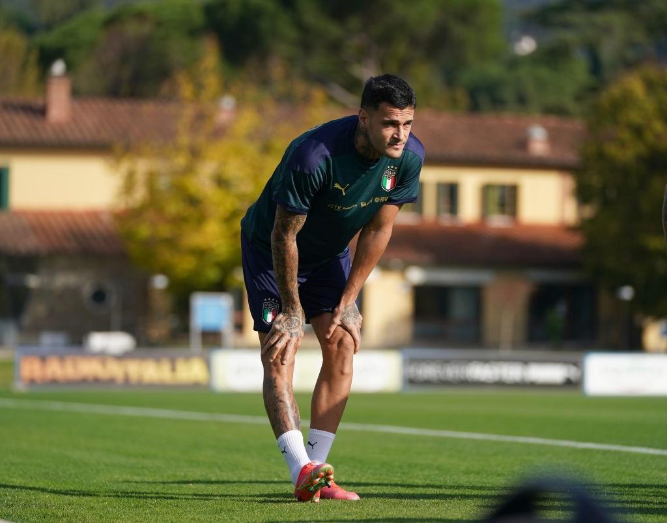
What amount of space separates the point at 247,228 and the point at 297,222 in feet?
1.94

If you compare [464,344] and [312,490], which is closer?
[312,490]

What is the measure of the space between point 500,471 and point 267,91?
5273 centimetres

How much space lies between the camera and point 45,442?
36.0ft

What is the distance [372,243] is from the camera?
6.75m

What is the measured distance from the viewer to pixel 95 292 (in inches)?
1901

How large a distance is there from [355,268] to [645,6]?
5794 cm

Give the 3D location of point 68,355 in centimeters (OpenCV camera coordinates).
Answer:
(-510, 180, 2483)

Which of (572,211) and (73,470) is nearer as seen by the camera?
(73,470)

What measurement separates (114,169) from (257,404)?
26246 mm

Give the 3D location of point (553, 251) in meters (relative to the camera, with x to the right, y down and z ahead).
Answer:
(8.74, -0.41, 51.34)

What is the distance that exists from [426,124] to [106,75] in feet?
60.4

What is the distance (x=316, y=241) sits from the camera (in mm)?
6664

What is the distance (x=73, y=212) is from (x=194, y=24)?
18360mm

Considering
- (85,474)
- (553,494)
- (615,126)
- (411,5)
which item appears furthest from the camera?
(411,5)

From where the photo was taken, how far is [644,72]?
4716 cm

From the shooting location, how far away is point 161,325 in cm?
4812

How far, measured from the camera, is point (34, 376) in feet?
81.1

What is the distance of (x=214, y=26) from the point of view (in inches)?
2479

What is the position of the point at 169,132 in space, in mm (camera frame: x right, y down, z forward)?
(-6281, -4926, 49344)

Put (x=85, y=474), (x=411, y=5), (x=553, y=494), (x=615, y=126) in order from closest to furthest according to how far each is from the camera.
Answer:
(x=553, y=494)
(x=85, y=474)
(x=615, y=126)
(x=411, y=5)

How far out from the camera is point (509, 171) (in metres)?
52.4
